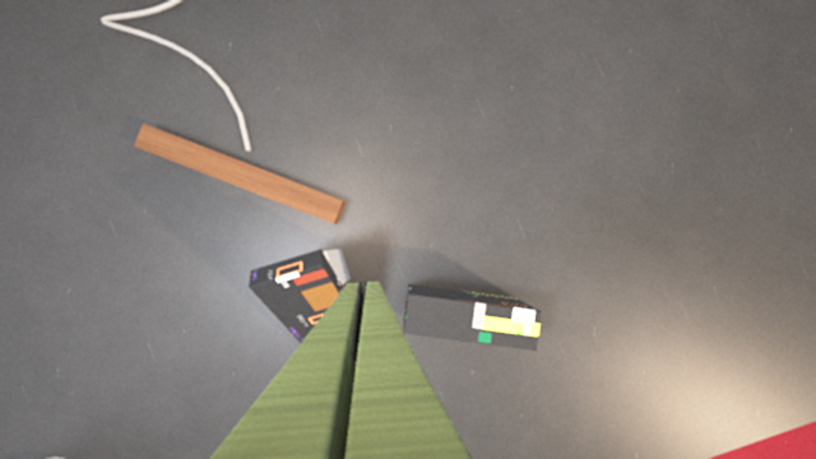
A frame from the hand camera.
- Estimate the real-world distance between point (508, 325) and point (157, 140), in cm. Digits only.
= 45.4
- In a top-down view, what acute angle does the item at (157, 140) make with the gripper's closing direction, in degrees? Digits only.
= 24
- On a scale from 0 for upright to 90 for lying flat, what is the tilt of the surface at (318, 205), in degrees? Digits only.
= 90
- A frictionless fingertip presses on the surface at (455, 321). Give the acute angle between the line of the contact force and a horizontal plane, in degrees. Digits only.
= 90
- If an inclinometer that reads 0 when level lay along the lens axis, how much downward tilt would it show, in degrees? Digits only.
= 88
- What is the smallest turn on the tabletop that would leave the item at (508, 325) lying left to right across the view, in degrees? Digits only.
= 8
